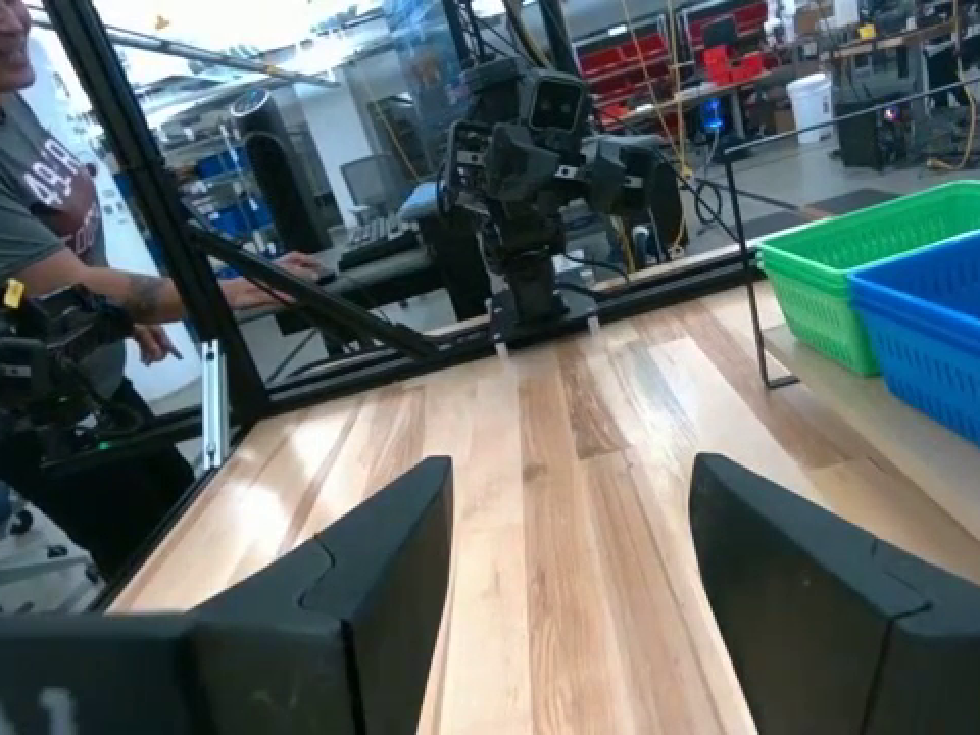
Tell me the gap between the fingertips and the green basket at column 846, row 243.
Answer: ~17 in
